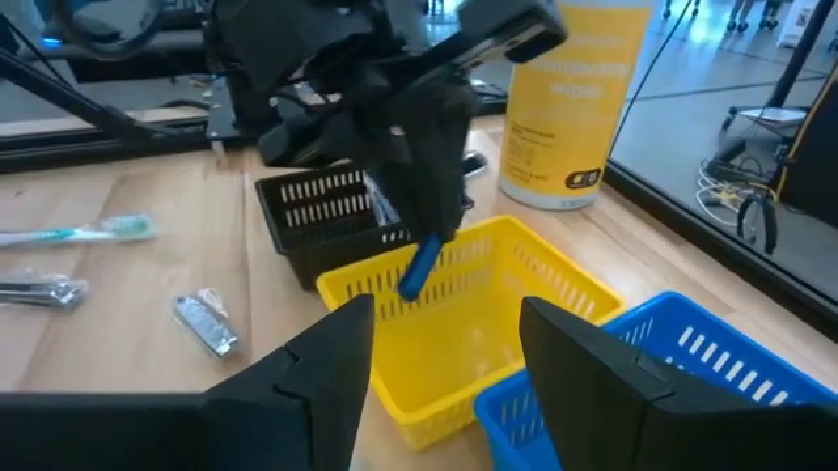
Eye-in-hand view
lateral correction for the yellow bin @ (457, 314) (centimeters) = 2.0 to the right
the yellow bin @ (457, 314) along-axis offset from the fingertips (centimeters) = 17.6
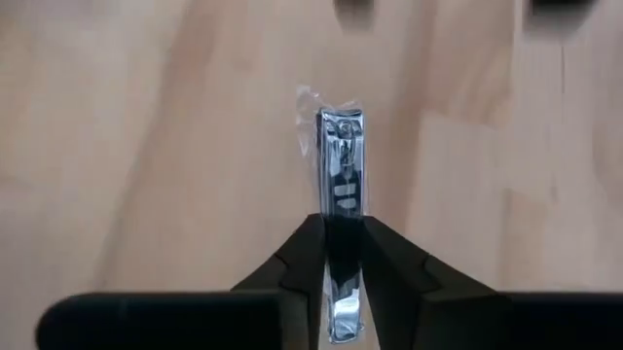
lateral correction for the small metal nail clipper @ (340, 166) (centimeters) = 0.2 to the left
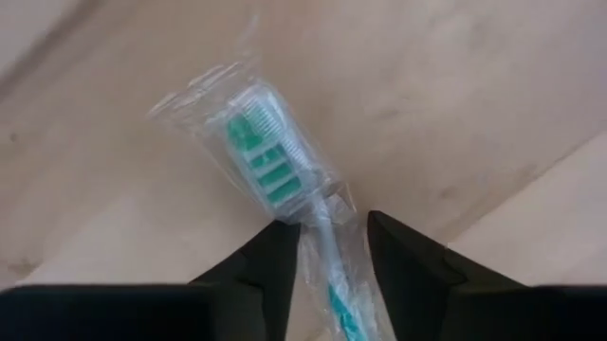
lateral correction for the wrapped teal toothbrush @ (270, 155) (centimeters) = 2.1 to the left
